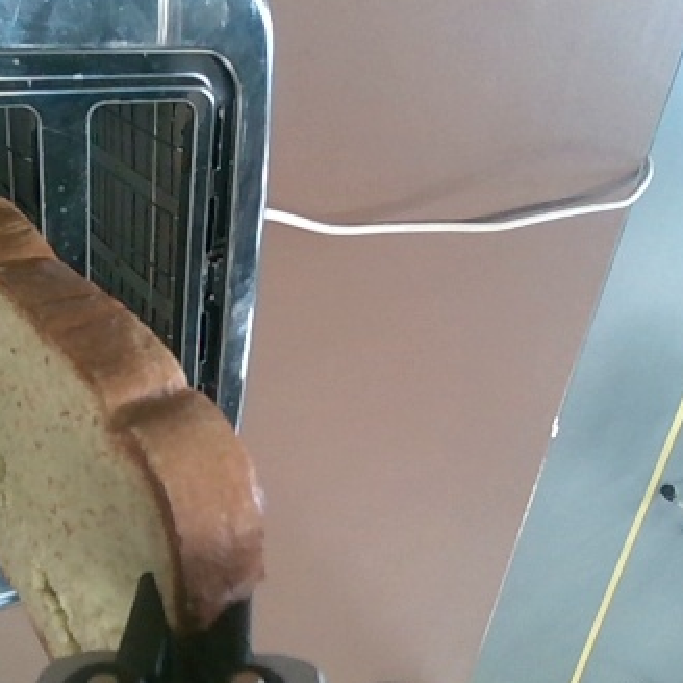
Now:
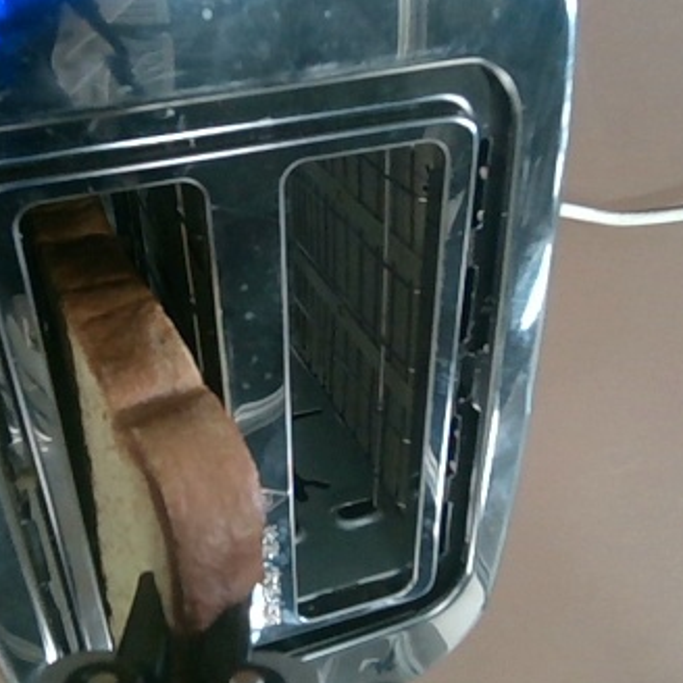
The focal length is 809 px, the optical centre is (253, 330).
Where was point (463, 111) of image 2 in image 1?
[204, 84]
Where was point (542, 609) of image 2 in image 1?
[284, 574]
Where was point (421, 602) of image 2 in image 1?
hidden
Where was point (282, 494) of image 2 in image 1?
hidden
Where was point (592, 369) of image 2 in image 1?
[314, 355]
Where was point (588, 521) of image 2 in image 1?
[317, 491]
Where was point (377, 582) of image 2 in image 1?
hidden
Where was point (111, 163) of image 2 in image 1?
out of view
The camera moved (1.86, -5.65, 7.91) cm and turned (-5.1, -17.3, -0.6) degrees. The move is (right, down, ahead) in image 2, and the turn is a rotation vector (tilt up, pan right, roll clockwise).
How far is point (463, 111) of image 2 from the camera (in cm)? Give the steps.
In image 1: (204, 84)
Lens distortion: small
With the camera's turn undone = (204, 84) rotated by (5.1, 17.3, 0.6) degrees = (458, -5)
Disparity in y = -5 − 111 = -116 px
Pixels from centre = -5 − 330 = -335 px
Depth = (focal length × move down − pixels from centre × move ahead) ÷ disparity = (809 × (-5.65) − (-335) × 7.91) ÷ (-116) = (-4570.85 − (-2649.85)) ÷ (-116) = -1921 ÷ (-116) = 16.6 cm
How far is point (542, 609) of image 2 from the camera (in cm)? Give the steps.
In image 1: (284, 574)
Lens distortion: small
With the camera's turn undone = (284, 574) rotated by (5.1, 17.3, 0.6) degrees = (533, 510)
Disparity in y = 510 − 609 = -99 px
Pixels from centre = 510 − 330 = 180 px
Depth = (focal length × move down − pixels from centre × move ahead) ÷ disparity = (809 × (-5.65) − 180 × 7.91) ÷ (-99) = (-4570.85 − 1423.8) ÷ (-99) = -5994.65 ÷ (-99) = 60.6 cm
